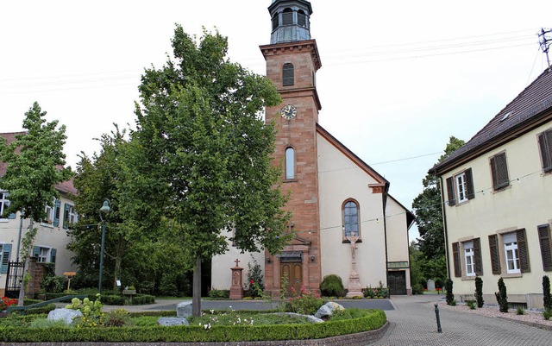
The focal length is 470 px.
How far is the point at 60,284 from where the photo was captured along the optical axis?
2756 centimetres

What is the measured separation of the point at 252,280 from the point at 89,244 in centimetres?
1044

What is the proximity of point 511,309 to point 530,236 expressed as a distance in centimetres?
284

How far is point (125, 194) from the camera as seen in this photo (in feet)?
48.8

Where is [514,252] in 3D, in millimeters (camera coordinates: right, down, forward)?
(9463, 3149, 18672)

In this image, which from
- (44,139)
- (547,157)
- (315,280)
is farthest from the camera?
(315,280)

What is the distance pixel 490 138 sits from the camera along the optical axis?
1975cm

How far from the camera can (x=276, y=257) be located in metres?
29.2

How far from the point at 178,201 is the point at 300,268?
16.2 m

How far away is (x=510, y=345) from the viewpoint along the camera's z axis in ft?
35.9

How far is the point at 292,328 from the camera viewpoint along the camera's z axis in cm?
1065

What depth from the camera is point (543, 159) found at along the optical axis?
1684 centimetres

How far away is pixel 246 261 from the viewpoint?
104 ft

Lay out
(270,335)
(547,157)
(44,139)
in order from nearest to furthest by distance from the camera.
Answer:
(270,335)
(547,157)
(44,139)

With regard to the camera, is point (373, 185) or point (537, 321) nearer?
point (537, 321)

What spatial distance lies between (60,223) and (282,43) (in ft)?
64.4

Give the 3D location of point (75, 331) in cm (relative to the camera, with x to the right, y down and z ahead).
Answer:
(-448, 354, 1051)

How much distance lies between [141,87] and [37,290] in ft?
51.1

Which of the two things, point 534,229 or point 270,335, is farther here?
point 534,229

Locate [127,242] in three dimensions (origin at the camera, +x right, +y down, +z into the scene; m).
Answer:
(-9.10, 4.27, 28.77)

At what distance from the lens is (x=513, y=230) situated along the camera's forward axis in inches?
724

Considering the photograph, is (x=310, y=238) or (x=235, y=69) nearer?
(x=235, y=69)

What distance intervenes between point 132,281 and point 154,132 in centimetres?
2076
